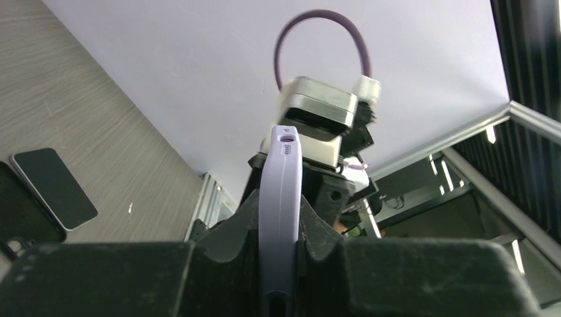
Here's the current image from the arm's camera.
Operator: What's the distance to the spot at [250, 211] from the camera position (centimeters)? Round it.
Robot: Approximately 11 cm.
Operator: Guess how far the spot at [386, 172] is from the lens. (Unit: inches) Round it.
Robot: Roughly 38 in from the viewpoint.
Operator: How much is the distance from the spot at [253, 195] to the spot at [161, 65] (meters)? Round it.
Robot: Around 0.76 m, point to point.
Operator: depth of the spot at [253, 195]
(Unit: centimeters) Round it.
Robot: 13 cm, roughly.
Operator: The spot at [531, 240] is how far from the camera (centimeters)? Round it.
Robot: It's 375 cm away.
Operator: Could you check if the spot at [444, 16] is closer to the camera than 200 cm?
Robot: yep
